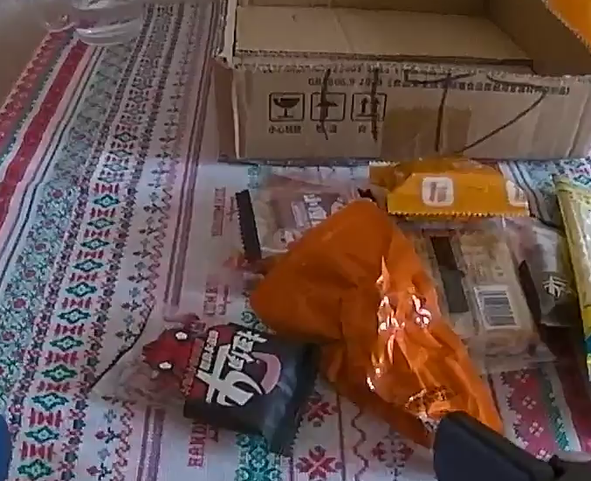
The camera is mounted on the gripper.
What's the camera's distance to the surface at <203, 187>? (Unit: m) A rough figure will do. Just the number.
0.38
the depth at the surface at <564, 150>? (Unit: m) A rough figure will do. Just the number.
0.40
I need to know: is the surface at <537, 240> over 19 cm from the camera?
yes
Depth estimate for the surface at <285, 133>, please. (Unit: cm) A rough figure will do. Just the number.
38
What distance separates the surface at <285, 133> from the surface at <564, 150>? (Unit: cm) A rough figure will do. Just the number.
19
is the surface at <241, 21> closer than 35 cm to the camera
no
